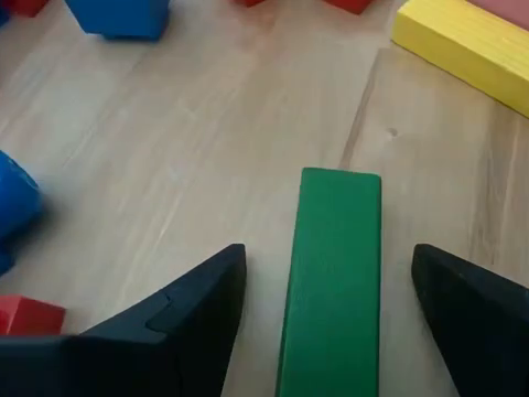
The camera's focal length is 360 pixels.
A gripper sweeps horizontally across the image from the left edge to the right edge. Which does it pass first, the yellow bar or the blue cube at [110, 18]?

The blue cube.

If the arm must approach the yellow bar from the side without crossing over the blue cube at [110, 18] in the image, should it come from the right or left?

Right.

